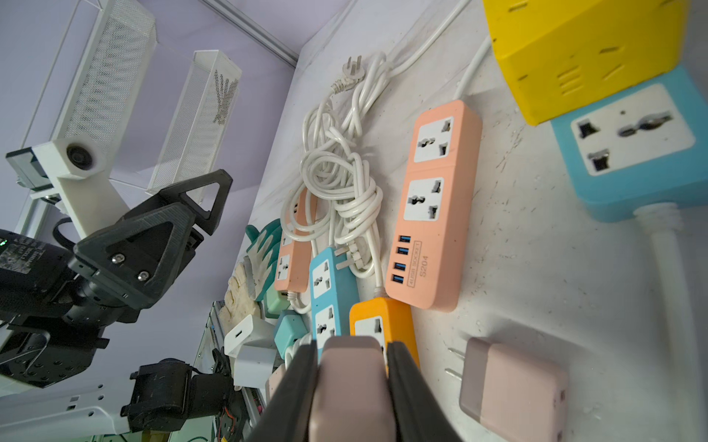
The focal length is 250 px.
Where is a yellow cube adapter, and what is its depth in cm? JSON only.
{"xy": [379, 318], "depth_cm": 20.8}
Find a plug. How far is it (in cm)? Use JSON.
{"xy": [514, 387], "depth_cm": 13.1}
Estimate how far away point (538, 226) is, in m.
0.165
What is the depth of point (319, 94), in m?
0.533
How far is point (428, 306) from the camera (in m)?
0.178
